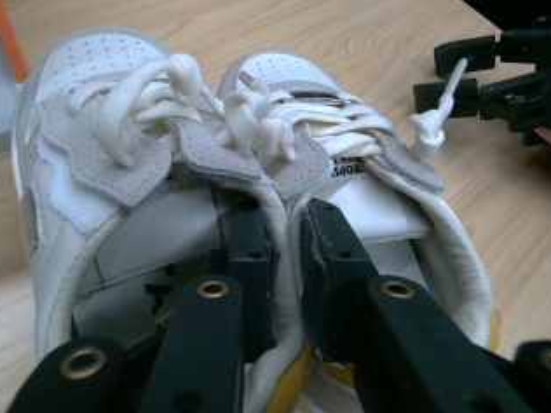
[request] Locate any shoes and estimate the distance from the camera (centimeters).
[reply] (225, 190), 9.6 cm
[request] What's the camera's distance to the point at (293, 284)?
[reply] Close to 9.4 cm.
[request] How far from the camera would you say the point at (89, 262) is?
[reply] It's roughly 7.9 cm from the lens.
